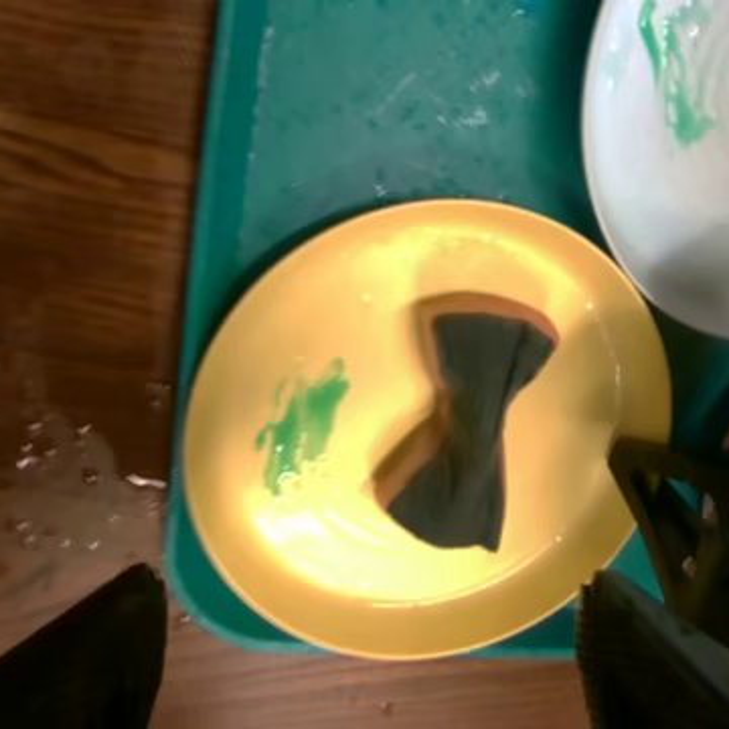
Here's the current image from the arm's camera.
The answer for where the yellow-green plate located at <312, 391> is vertically in the image relative to the tray located at <387, 102> is down.
To line the yellow-green plate located at <312, 391> up with the gripper, the robot's other arm would have to move it in this image to the right.
